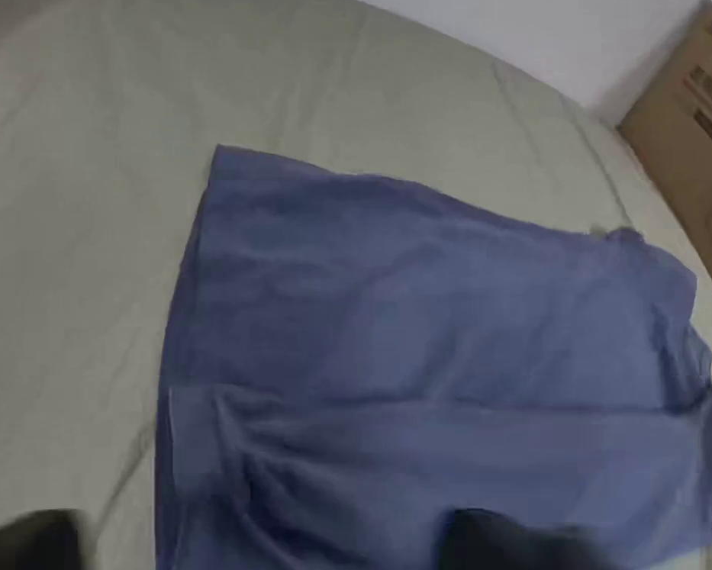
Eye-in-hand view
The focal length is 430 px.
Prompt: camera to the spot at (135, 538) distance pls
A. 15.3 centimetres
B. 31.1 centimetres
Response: A. 15.3 centimetres

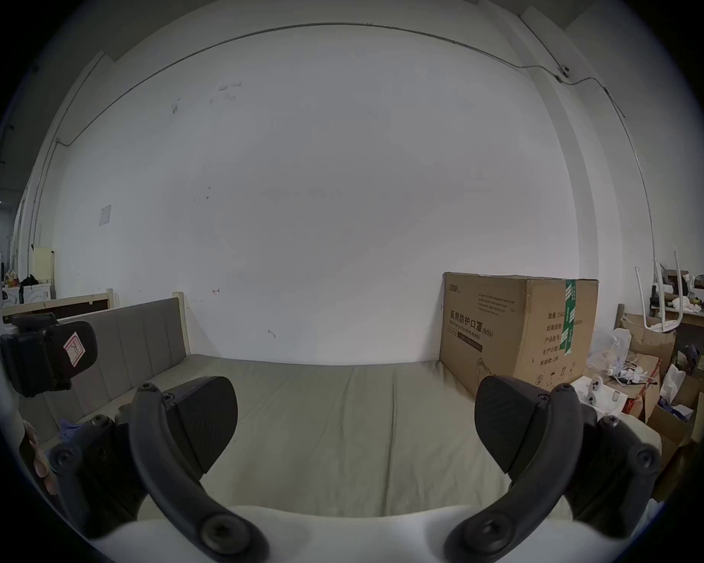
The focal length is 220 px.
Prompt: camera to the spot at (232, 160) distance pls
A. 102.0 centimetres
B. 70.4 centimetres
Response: A. 102.0 centimetres

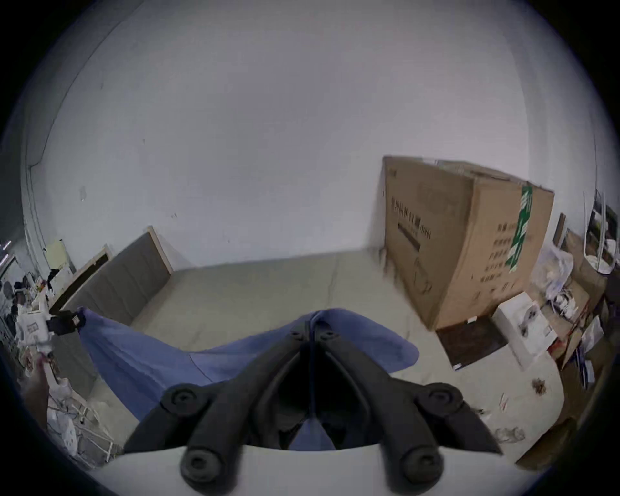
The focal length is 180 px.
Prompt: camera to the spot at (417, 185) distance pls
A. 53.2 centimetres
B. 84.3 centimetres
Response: A. 53.2 centimetres

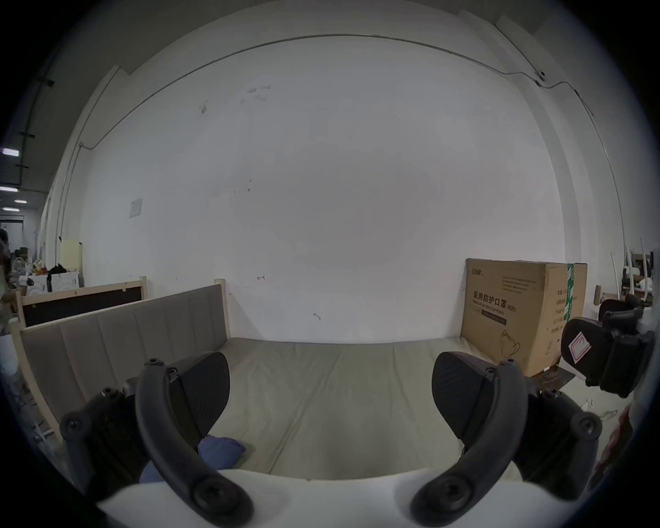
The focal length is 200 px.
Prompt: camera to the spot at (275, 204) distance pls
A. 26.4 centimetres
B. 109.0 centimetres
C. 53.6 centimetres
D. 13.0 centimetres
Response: B. 109.0 centimetres

